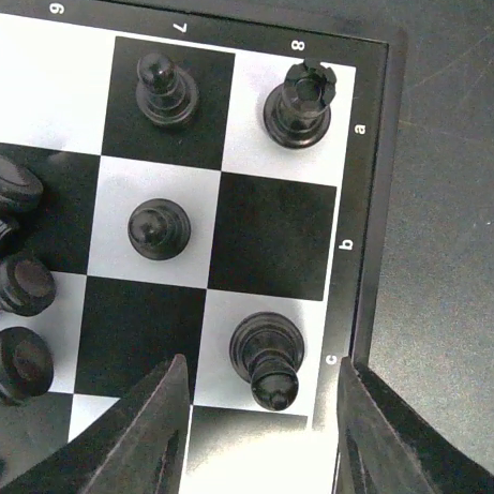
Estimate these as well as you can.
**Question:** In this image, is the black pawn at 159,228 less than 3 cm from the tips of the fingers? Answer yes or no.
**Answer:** no

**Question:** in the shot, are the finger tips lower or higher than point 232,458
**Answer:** higher

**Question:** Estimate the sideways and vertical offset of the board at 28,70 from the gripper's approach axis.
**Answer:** left: 6.1 cm; up: 6.4 cm

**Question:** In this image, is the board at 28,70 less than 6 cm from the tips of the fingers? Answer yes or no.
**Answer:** no

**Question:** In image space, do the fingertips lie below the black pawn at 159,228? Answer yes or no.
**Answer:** yes

